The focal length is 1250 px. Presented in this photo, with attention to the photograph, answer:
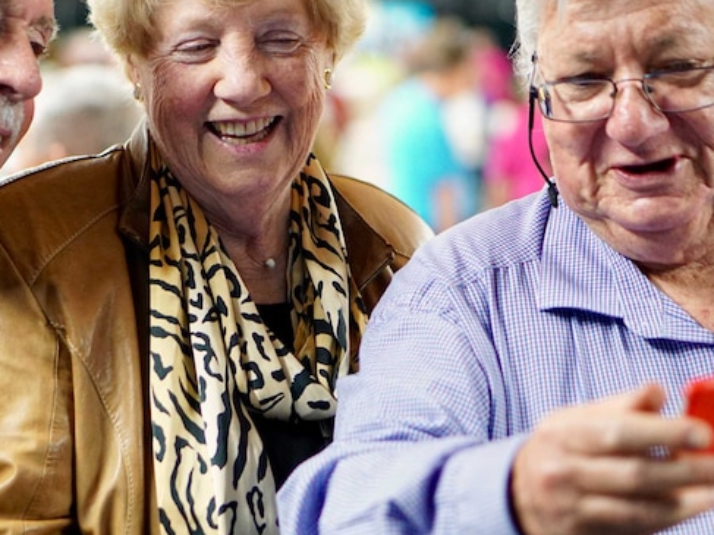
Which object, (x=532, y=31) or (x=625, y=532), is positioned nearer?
(x=625, y=532)

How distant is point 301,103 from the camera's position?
1.98 m

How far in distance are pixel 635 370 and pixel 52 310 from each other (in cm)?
78

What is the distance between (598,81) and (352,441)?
52 centimetres

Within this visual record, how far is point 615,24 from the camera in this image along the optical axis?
1.46 m

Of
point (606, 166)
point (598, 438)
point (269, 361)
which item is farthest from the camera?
point (269, 361)

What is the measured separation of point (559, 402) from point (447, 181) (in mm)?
5705

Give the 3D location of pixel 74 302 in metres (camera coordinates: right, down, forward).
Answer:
(-0.39, 0.05, 1.72)

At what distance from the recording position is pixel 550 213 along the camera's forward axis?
5.45 ft

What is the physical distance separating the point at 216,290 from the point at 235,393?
158mm

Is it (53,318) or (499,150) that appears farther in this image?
(499,150)

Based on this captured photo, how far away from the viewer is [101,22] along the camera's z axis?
2006mm

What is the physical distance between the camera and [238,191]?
1936 millimetres

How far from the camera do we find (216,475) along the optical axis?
1732mm

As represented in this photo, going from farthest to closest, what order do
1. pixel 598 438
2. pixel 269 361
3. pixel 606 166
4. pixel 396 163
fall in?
pixel 396 163 > pixel 269 361 > pixel 606 166 > pixel 598 438

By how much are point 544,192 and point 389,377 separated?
1.33 feet

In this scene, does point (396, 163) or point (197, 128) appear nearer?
point (197, 128)

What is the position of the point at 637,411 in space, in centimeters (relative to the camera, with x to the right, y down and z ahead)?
(23, 12, 104)

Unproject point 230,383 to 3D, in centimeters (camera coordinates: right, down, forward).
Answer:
(-19, 17, 183)

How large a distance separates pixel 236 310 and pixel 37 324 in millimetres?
337

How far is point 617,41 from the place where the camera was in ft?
4.80

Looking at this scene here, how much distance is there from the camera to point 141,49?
1963 mm

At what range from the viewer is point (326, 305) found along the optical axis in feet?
6.50
